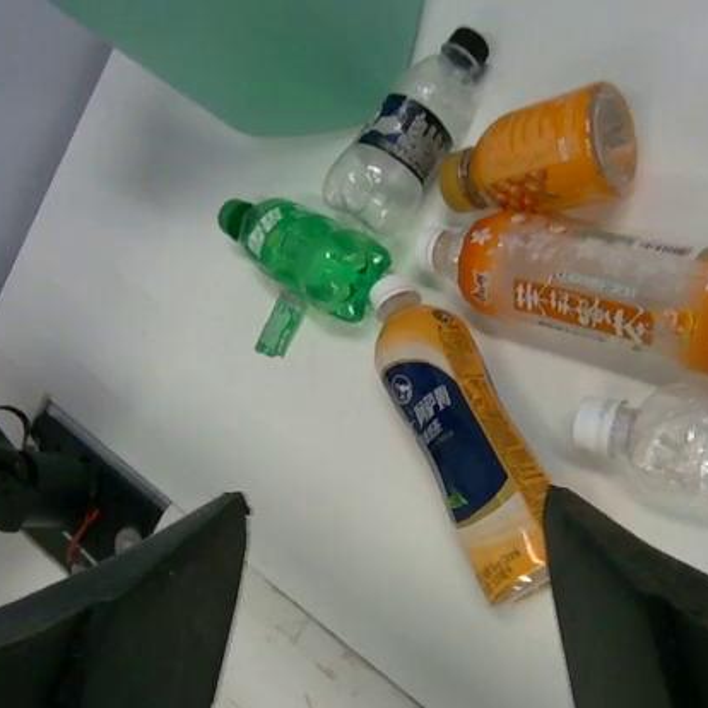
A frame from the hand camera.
- Facing the same way as the lens, would the orange bottle at pixel [554, 154] be off to your right or left?
= right
- Assuming x increases rightward, does the white cap at pixel [592, 431] have a larger x-coordinate than the image's centre pixel?
= yes
- Gripper yanks the orange bottle at pixel [554, 154] sideways, camera view: which way does it go, right or left?
= left
